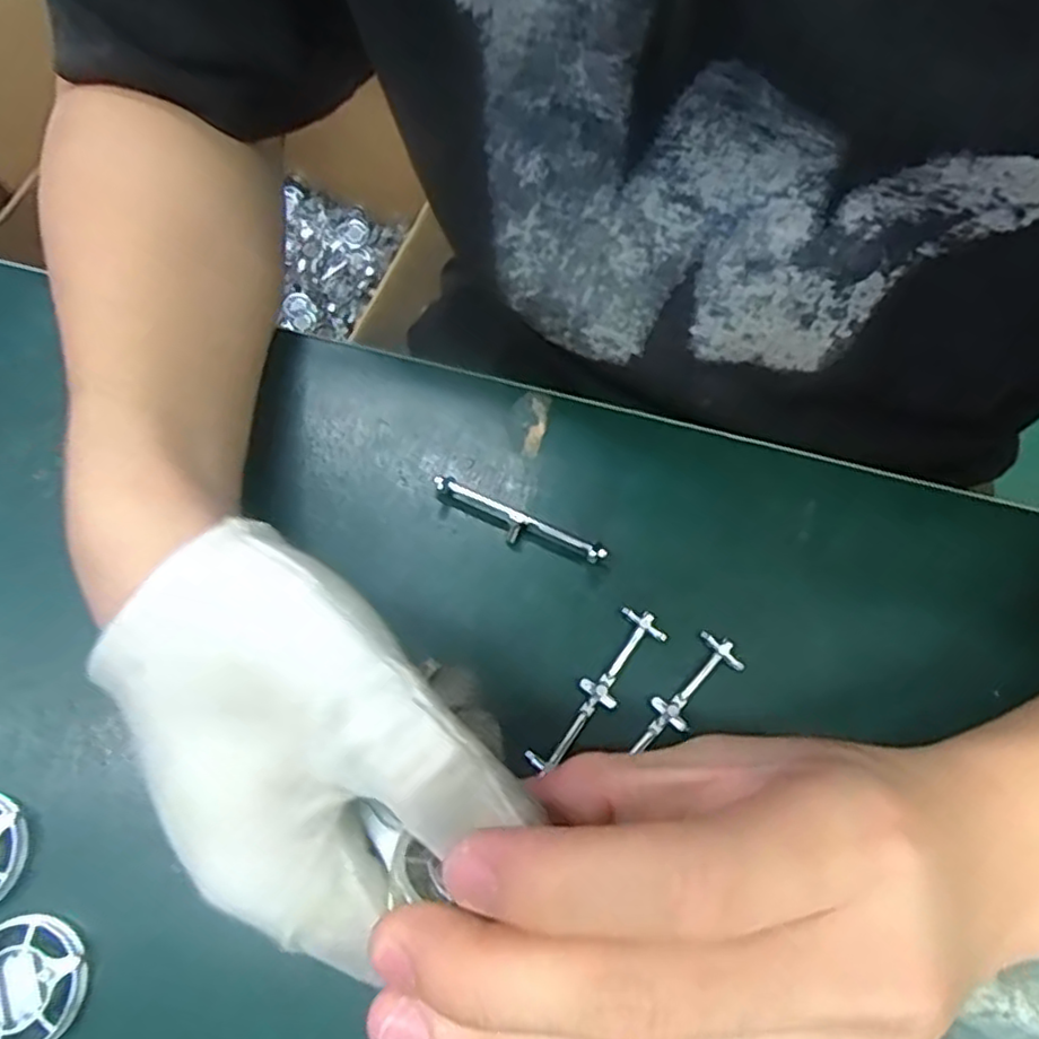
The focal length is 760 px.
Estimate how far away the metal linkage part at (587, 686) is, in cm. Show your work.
Endpoints: (652, 614), (534, 770)
True size ≈ 7.2 cm
Apparent size = √((652 − 534)² + (770 − 614)²) = 196 px
Depth = focal length × true size ÷ apparent size = 760 × 7.2 ÷ 196 = 27.9 cm
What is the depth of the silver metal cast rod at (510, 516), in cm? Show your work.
Endpoints: (433, 484), (604, 562)
True size ≈ 7.4 cm
Apparent size = √((604 − 433)² + (562 − 484)²) = 188 px
Depth = focal length × true size ÷ apparent size = 760 × 7.4 ÷ 188 = 29.9 cm
